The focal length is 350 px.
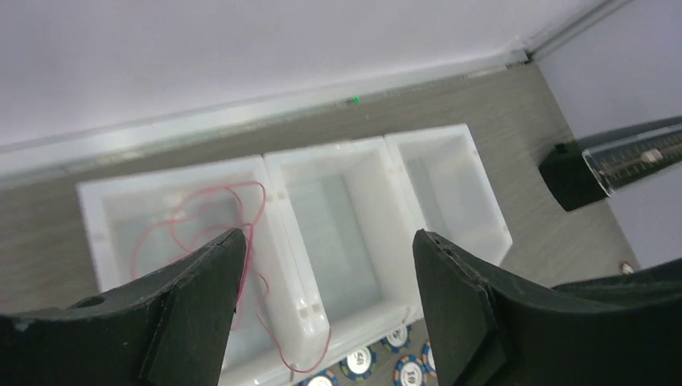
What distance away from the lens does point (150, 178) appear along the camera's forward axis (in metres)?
0.23

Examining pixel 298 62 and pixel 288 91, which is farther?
pixel 288 91

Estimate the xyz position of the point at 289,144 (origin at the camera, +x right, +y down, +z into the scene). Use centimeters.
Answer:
(-5.6, -5.4, 38.1)

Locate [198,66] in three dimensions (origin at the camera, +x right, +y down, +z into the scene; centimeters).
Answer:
(-11.7, -10.4, 28.3)

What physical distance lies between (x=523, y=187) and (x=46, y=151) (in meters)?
0.58

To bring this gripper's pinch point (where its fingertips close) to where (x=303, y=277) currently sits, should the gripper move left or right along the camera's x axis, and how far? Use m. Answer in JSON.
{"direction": "left", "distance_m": 0.025}

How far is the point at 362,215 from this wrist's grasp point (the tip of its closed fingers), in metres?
0.23

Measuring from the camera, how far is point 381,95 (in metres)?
0.47

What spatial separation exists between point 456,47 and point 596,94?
334mm

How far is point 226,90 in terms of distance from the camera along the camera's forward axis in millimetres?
338

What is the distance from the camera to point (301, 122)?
0.40 m

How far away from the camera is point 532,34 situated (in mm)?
606

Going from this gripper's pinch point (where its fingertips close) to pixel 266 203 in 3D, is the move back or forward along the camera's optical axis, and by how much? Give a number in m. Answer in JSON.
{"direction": "forward", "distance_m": 0.115}

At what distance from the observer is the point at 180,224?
0.30m

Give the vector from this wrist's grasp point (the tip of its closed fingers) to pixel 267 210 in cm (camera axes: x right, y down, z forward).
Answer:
(-5.3, -0.6, 11.4)

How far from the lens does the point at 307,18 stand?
28.6 cm

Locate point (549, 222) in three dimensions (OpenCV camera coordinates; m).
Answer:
(0.327, 0.045, 0.540)

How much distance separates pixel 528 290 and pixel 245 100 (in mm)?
352

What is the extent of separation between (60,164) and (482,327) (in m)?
0.34

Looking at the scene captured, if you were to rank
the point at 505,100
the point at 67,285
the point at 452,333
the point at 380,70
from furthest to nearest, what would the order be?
the point at 505,100
the point at 380,70
the point at 67,285
the point at 452,333

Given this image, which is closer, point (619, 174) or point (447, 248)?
point (447, 248)

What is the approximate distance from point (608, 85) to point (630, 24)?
0.10 meters

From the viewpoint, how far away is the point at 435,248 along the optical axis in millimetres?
122

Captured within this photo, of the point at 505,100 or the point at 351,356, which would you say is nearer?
the point at 351,356

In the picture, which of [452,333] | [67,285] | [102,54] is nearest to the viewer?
[452,333]

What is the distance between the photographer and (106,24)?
20.5 cm

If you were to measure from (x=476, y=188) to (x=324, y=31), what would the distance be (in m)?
0.24
